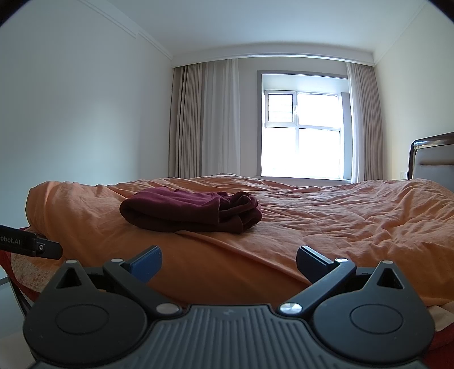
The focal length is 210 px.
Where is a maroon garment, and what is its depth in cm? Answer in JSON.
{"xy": [189, 211], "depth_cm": 32.4}
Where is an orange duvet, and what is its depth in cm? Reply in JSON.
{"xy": [326, 215], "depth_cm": 49.5}
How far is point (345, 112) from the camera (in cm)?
280.1
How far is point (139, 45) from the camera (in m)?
2.043
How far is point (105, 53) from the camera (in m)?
1.566
